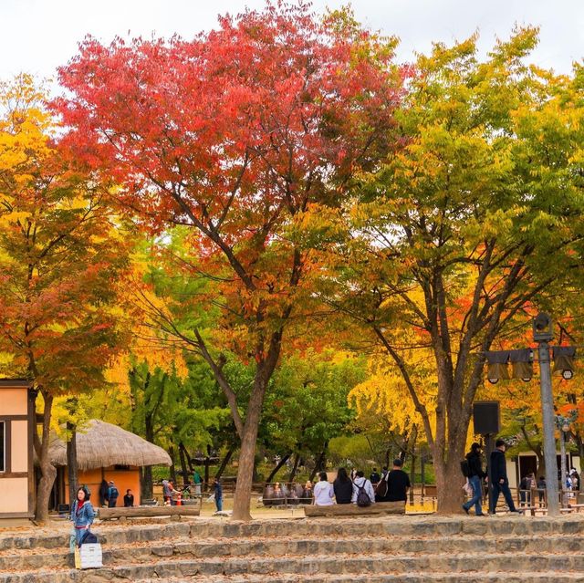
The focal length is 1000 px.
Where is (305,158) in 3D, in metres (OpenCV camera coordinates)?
(0.29, -2.88, 21.61)

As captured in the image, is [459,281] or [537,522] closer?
[537,522]

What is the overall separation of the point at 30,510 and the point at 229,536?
6605 mm

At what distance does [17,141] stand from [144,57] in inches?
193

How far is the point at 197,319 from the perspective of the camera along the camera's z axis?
40.1 metres

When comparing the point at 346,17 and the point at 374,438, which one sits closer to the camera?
the point at 346,17

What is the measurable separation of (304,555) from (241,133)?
849cm

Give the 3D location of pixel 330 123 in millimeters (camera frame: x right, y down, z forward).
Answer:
(859, -3719, 22125)

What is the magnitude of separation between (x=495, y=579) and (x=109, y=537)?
728 centimetres

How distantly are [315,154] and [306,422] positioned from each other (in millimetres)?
29875

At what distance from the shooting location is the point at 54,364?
79.5 feet

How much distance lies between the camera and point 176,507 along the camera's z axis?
75.5ft

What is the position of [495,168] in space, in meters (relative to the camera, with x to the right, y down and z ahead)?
(3.97, -2.40, 19.47)

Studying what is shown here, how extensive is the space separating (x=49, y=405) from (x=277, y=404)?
78.8 ft

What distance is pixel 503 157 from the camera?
1986 centimetres

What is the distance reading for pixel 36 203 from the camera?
2434 cm

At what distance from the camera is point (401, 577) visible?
16828mm

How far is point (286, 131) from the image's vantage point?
21.4m

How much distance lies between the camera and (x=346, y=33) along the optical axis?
22.8m

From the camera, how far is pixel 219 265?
23875mm

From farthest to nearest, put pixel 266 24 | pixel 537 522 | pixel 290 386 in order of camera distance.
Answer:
pixel 290 386 > pixel 266 24 > pixel 537 522

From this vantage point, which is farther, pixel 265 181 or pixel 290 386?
pixel 290 386

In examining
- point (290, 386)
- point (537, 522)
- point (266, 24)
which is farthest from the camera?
point (290, 386)
